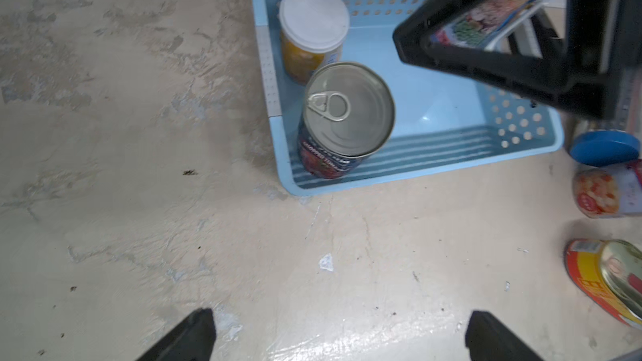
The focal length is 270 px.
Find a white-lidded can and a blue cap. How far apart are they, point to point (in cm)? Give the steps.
White-lidded can: pixel (314, 17), depth: about 24.5 cm
Blue cap: pixel (600, 147), depth: about 35.2 cm
Gap across the image: about 37.6 cm
Depth gap = 35.2 - 24.5 = 10.7 cm
Distance = sqrt(gap across the image^2 + depth gap^2) = sqrt(37.6^2 + 10.7^2) = 39.1 cm
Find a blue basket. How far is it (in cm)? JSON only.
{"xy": [464, 124], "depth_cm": 35.1}
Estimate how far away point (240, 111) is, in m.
0.294
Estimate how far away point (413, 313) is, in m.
0.297
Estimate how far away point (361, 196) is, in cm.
30.6
